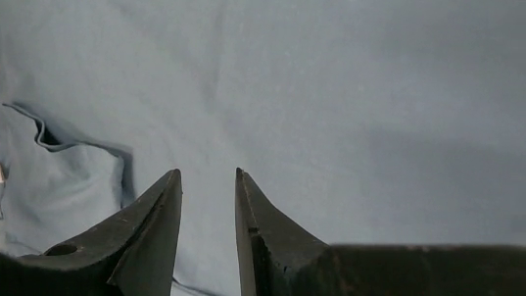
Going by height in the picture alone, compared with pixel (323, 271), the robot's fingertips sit higher.
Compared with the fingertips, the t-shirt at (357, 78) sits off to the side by 9.0 cm right.
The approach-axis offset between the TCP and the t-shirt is 9.8 cm.
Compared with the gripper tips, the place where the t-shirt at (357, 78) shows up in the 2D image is higher.
